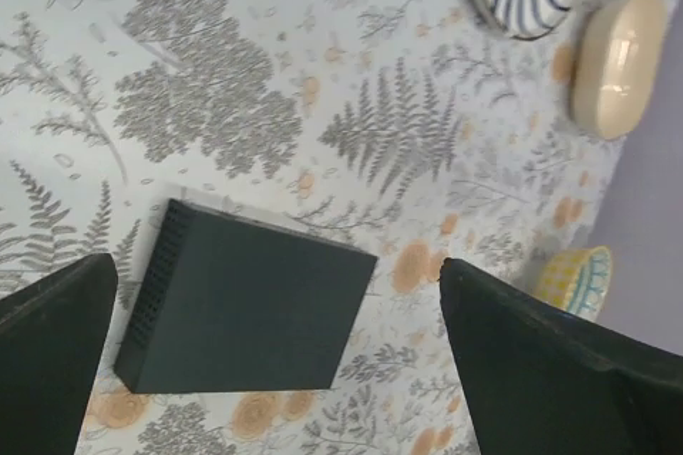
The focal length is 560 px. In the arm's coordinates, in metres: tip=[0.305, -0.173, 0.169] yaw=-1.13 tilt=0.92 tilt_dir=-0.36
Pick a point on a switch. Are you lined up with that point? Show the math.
Switch: pixel (278, 270)
Going straight down, the gripper lands at: (57, 175)
Error right in the image ≈ 0.110 m
Error up in the image ≈ -0.071 m
Image right, in the arm's axes = (cos(yaw), sin(yaw)) = (cos(-1.13), sin(-1.13)) = (0.427, -0.904)
Image up, in the arm's axes = (-sin(yaw), cos(yaw)) = (0.904, 0.427)
Move = error right × image right + error up × image up = 0.110 × (0.427, -0.904) + (-0.071) × (0.904, 0.427) = (-0.017, -0.130) m
Target = tip + move = (0.305, -0.173) + (-0.017, -0.130) = (0.288, -0.303) m
Distance to move = √((-0.017)² + (-0.130)²) = 0.131 m
Lined up (within 0.02 m)? 0.131 ≥ 0.02, so no
